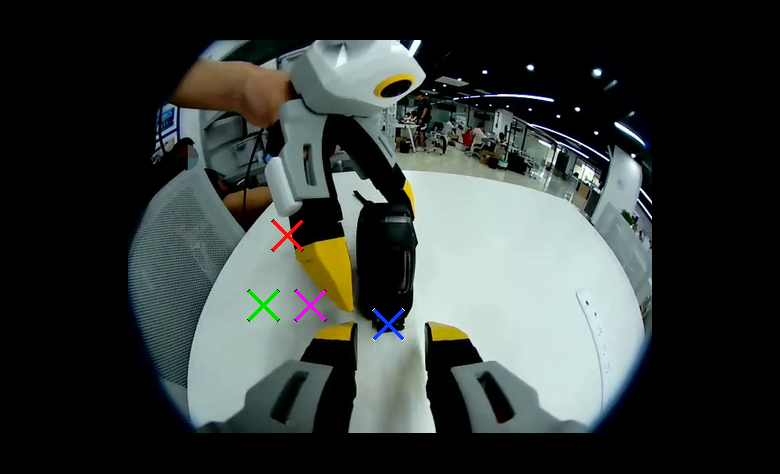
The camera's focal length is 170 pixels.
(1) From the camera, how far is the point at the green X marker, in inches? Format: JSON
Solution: {"answer_in": 5.8}
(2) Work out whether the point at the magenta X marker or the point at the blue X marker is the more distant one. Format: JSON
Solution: {"answer": "point at the magenta X marker"}
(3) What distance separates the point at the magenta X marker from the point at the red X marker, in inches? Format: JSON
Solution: {"answer_in": 5.6}
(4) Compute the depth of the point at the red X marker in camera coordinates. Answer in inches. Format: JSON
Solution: {"answer_in": 9.5}
